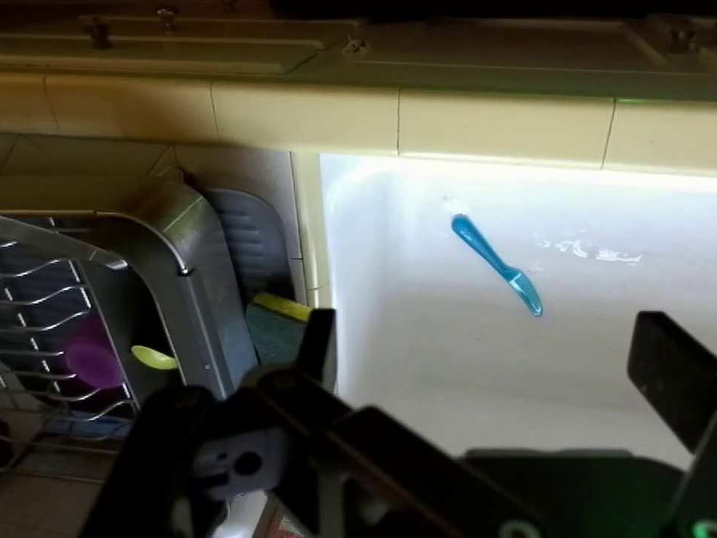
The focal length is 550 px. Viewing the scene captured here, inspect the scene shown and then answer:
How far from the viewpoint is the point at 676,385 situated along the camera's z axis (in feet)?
0.433

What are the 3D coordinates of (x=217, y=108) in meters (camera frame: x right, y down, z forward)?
(-0.115, -0.132, 0.454)

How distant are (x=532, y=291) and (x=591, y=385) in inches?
6.63

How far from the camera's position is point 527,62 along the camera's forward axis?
43.6 cm

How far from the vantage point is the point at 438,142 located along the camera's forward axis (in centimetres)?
42.2

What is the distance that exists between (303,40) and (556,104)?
9.62 inches

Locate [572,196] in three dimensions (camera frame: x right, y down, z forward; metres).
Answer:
(0.239, -0.081, 0.604)

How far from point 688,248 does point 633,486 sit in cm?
61.9

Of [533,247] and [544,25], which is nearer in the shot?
[544,25]

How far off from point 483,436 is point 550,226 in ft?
1.176

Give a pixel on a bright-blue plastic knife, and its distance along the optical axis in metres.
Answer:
(496, 263), 0.666 metres

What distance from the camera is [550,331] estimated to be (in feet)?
2.308

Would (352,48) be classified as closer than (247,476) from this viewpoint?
No

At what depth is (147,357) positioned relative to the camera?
40.7cm

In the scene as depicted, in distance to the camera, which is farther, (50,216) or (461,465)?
(50,216)

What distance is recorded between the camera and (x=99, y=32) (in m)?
0.548

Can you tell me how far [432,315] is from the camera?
73.2 cm

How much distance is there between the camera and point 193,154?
490 millimetres
